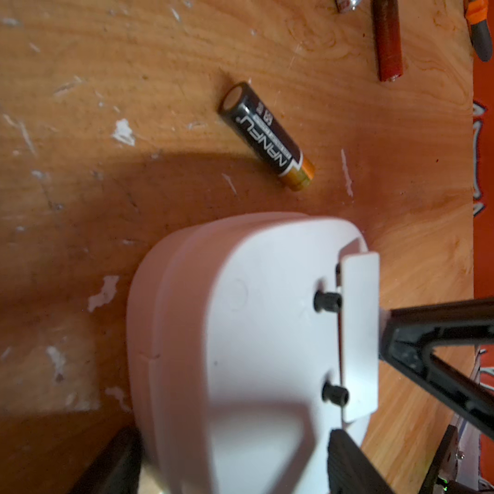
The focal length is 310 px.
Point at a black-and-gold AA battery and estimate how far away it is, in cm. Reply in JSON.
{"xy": [246, 114], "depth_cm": 11.1}
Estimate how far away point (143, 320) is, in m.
0.087
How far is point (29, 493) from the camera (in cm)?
7.8
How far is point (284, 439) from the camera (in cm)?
8.8
